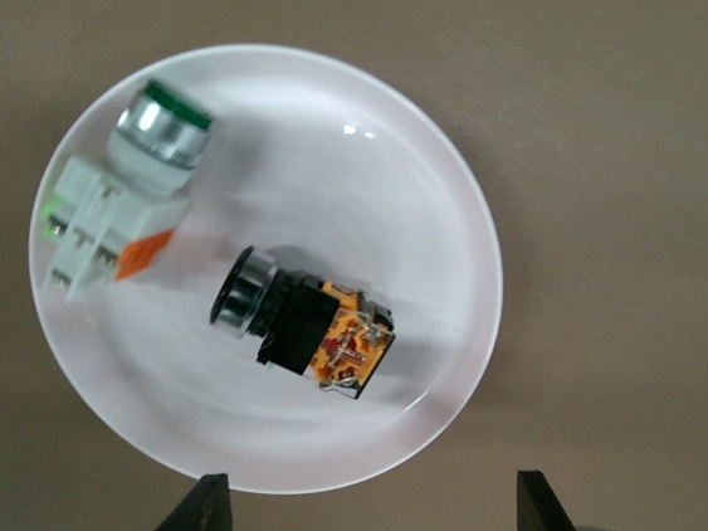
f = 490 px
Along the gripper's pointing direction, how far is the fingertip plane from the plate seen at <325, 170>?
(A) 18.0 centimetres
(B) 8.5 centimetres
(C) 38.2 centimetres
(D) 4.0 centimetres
D
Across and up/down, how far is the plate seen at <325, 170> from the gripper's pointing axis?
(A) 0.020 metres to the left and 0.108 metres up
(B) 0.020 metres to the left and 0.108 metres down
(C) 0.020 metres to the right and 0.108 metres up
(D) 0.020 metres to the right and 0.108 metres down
A
